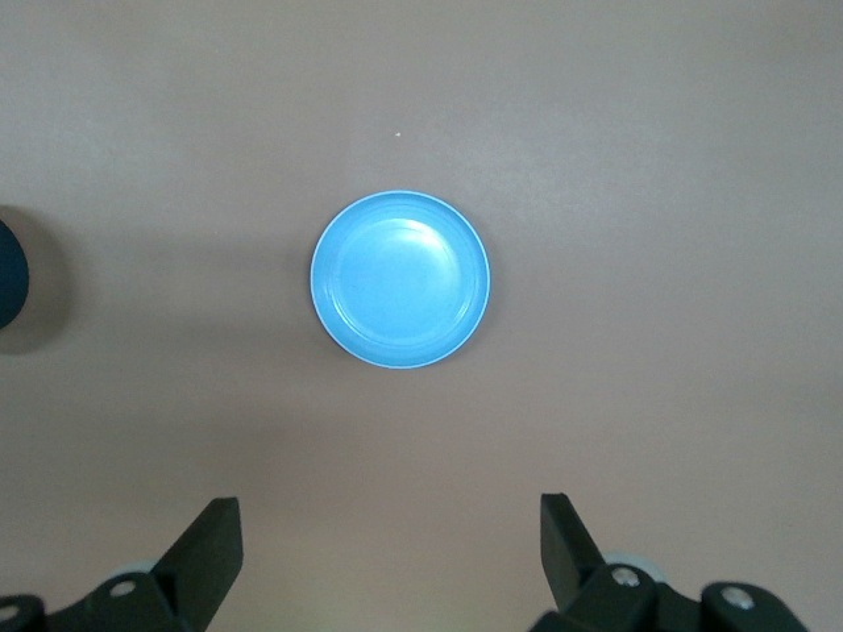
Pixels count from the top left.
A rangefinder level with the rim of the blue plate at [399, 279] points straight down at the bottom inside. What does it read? 13 mm.
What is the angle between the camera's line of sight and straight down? 12 deg.
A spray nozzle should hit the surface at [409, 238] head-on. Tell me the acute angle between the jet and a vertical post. 1 deg.
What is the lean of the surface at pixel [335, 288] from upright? 69 deg.
